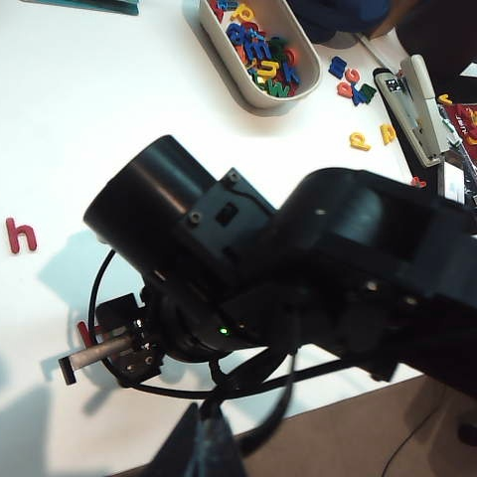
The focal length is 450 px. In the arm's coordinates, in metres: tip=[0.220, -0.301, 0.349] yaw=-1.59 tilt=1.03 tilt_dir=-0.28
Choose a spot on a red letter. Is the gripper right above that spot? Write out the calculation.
Red letter: at (24, 229)
Going straight down, the gripper lands at: (65, 453)
Offset right in the image: about -0.070 m
Offset up in the image: about 0.176 m
Image right, in the arm's axes = (cos(yaw), sin(yaw)) = (cos(-1.59), sin(-1.59)) = (-0.019, -1.000)
Image up, in the arm's axes = (-sin(yaw), cos(yaw)) = (1.000, -0.019)
Move = offset right * image right + offset up * image up = -0.070 * (-0.019, -1.000) + 0.176 * (1.000, -0.019) = (0.177, 0.067) m
Target = tip + move = (0.220, -0.301) + (0.177, 0.067) = (0.397, -0.234) m
Distance to move = sqrt(0.177^2 + 0.067^2) = 0.189 m
Lined up (within 0.02 m)? 0.189 >= 0.02, so no
